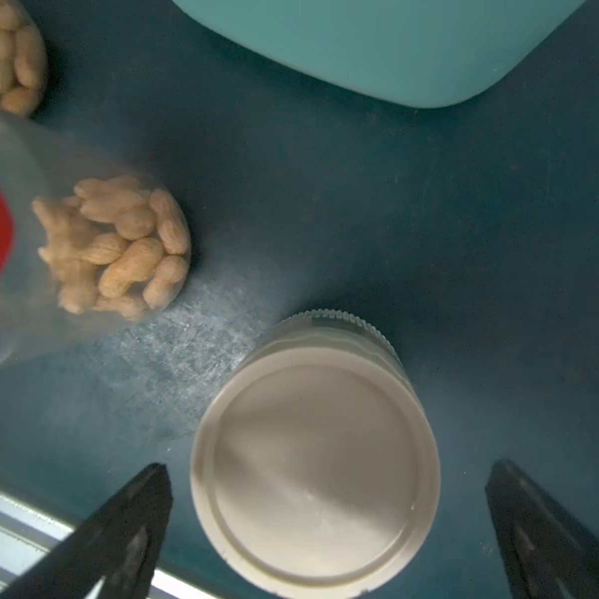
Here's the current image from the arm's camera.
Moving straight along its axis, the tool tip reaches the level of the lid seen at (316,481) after 0.6 cm.
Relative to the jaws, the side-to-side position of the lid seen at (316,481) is 0.4 cm to the left.
